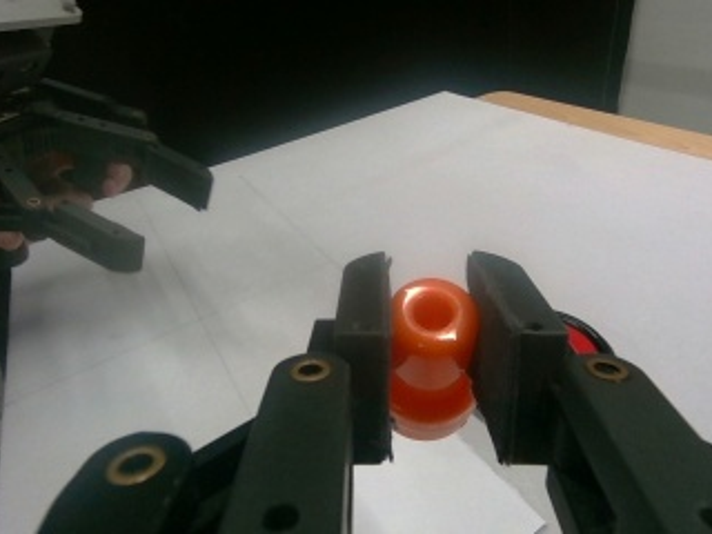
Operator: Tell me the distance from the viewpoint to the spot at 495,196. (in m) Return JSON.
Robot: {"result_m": 0.369}
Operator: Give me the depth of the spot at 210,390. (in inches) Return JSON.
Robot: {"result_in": 9.9}
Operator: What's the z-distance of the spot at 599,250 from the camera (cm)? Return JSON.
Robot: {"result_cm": 29.4}
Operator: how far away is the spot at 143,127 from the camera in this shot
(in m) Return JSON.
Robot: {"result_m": 0.291}
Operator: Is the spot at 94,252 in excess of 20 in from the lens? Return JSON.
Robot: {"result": false}
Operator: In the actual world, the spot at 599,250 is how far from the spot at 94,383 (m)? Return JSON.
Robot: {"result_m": 0.304}
